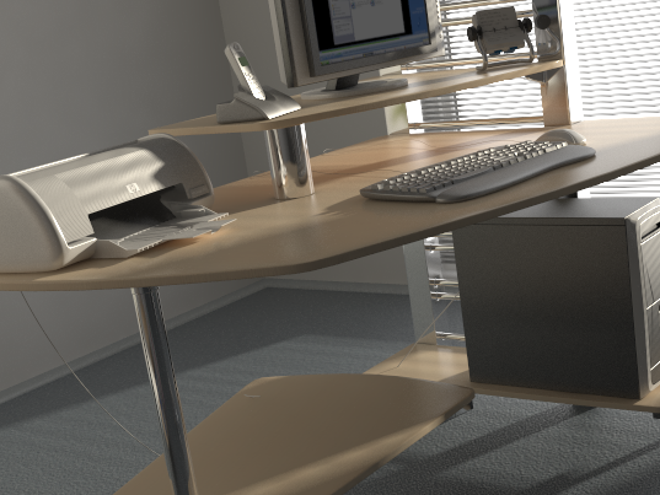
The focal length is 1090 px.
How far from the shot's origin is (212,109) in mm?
4305

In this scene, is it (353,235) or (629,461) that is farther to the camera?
(629,461)

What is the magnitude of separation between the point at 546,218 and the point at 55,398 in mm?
1813

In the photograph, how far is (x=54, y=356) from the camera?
374 centimetres

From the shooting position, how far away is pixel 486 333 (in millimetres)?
2623

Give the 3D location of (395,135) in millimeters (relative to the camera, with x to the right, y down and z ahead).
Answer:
(173, -295, 2886)

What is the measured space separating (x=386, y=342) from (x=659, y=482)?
4.50 ft

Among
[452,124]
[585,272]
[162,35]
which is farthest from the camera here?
[162,35]

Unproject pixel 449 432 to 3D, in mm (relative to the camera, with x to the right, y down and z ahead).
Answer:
(303, 472, 2748)

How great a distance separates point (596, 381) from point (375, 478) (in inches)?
22.2

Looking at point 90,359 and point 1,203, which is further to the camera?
point 90,359

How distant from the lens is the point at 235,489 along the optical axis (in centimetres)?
194

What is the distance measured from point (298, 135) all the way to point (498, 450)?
0.97 metres

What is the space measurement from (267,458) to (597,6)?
206 cm

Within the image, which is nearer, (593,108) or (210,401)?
(210,401)

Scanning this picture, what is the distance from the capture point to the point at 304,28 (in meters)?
2.25

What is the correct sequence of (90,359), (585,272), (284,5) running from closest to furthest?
(284,5) < (585,272) < (90,359)

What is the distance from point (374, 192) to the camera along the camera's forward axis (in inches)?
77.4

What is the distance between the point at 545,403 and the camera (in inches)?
112

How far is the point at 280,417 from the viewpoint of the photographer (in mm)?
2254

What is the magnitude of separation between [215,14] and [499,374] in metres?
2.25

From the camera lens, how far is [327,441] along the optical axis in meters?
2.09

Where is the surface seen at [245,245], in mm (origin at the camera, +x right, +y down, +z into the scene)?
(-136, -4, 1767)
